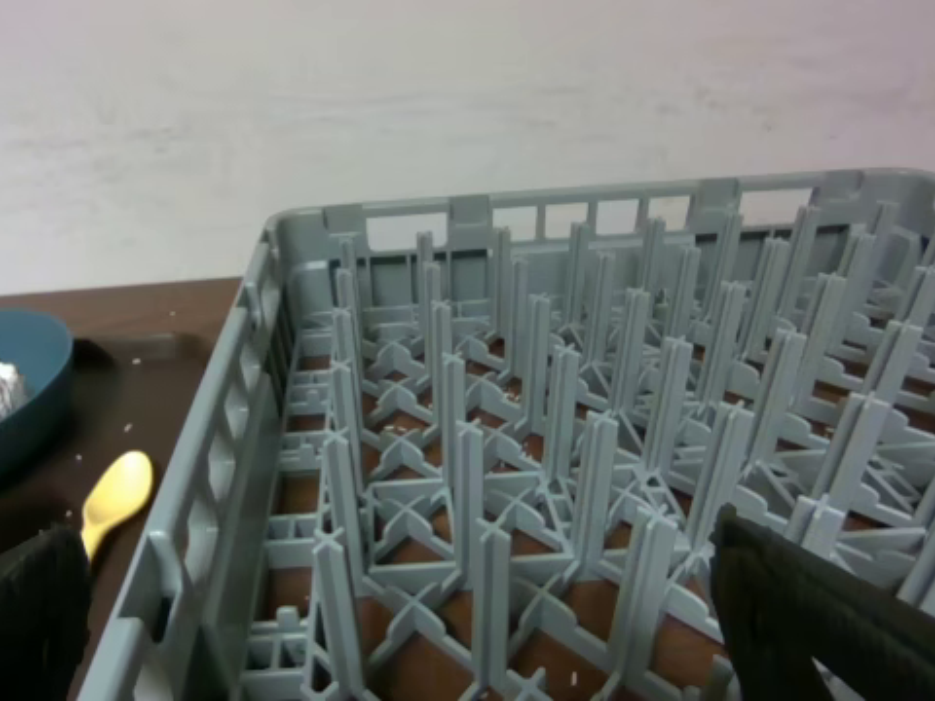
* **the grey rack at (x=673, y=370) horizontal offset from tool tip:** Right by 13.3 cm
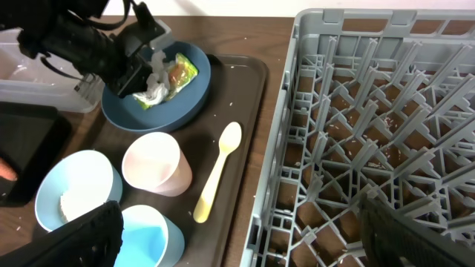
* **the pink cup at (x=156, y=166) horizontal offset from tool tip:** Left by 11.4 cm
